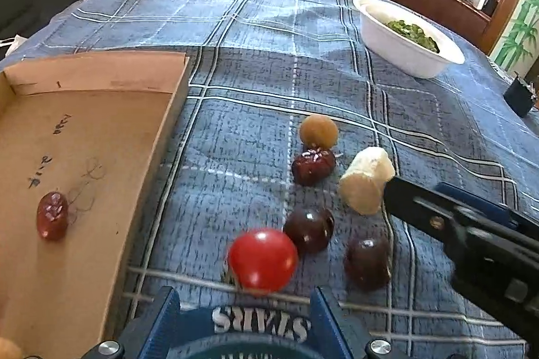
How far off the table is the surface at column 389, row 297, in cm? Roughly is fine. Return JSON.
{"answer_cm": 0}

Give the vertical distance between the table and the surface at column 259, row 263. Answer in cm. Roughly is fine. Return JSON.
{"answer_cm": 2}

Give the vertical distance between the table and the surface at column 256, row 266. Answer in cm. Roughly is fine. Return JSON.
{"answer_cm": 2}

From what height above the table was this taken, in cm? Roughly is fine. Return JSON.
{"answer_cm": 14}

